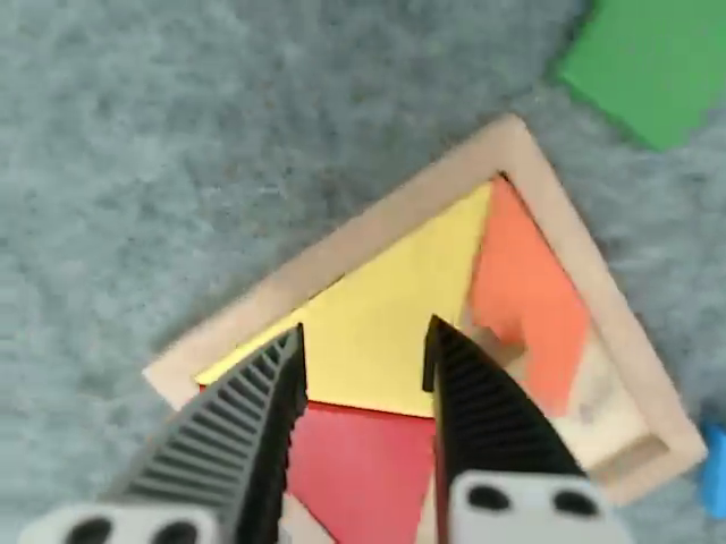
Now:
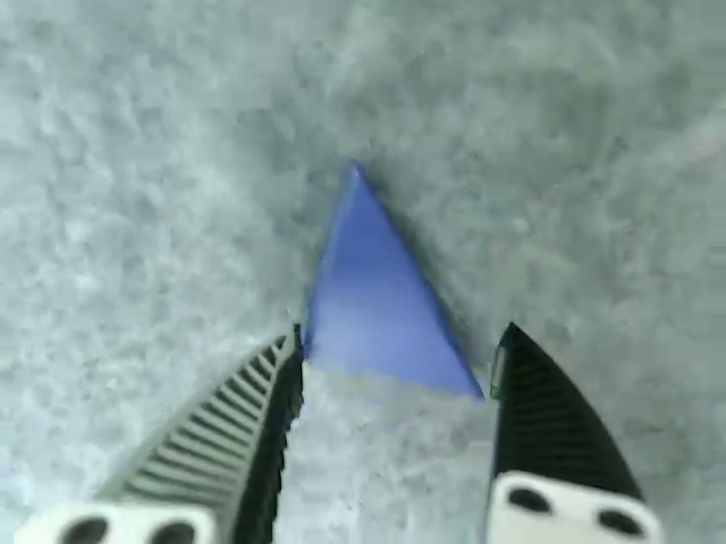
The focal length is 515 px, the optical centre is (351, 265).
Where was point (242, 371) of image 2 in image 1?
on the gripper
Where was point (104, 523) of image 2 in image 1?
on the gripper
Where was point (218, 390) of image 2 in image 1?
on the gripper
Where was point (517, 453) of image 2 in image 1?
on the gripper
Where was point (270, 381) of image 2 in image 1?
on the gripper
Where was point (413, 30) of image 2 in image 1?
out of view
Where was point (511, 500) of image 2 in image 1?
on the gripper
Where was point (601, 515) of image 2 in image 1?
on the gripper
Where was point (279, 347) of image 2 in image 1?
on the gripper
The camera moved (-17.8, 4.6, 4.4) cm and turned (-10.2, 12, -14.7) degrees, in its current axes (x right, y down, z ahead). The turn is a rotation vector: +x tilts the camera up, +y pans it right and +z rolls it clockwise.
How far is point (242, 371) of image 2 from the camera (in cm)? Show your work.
In image 1: it moves with the camera, so can't triangulate
Depth ~ 10.5 cm
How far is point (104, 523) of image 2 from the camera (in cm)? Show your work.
In image 1: it moves with the camera, so can't triangulate
Depth ~ 7.0 cm
